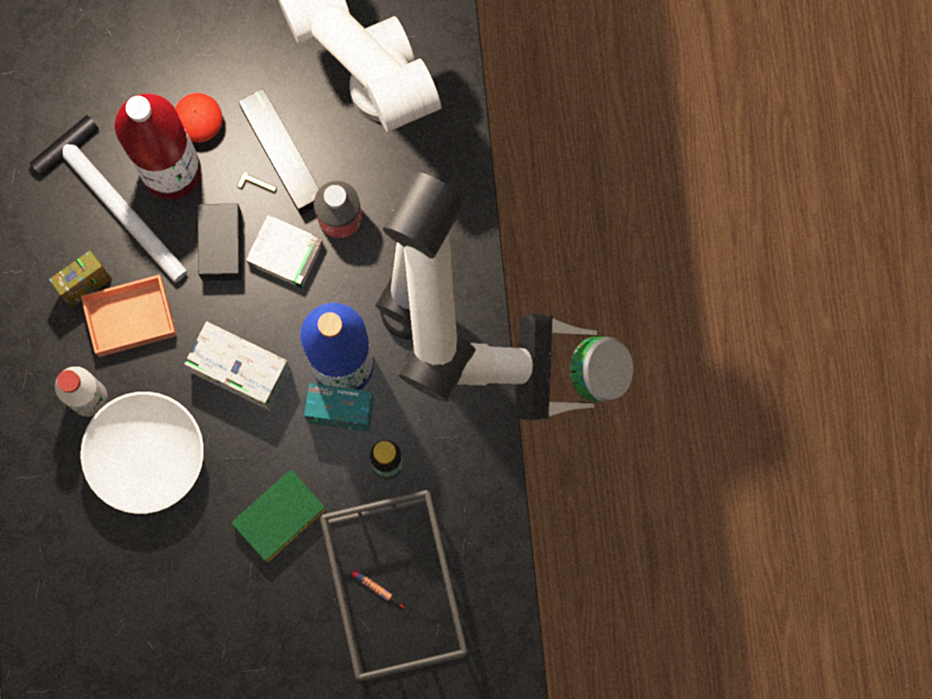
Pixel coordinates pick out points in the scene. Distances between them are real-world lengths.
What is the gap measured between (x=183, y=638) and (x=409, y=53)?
877 millimetres

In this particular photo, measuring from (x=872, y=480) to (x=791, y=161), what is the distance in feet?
2.042

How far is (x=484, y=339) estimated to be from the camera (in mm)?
2868

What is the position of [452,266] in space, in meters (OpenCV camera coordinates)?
(-0.019, -0.121, 2.887)

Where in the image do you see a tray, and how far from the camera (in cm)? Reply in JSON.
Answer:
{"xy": [128, 316], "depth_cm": 286.9}

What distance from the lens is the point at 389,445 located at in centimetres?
270.4

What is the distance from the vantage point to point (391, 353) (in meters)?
2.863

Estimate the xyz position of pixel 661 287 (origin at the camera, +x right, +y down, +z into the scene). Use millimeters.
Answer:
(368, -116, 3724)

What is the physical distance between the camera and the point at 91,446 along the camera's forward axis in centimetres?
280.2

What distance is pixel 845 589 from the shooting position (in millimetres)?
3625

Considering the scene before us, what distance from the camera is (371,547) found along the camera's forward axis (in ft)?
9.231

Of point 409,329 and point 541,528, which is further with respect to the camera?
point 541,528

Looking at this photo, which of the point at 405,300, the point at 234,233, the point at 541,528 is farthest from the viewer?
the point at 541,528

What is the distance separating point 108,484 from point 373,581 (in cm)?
39.9

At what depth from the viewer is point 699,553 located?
3.635m

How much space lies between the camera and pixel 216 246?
111.93 inches

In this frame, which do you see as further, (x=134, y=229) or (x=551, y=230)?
(x=551, y=230)

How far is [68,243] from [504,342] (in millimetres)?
652
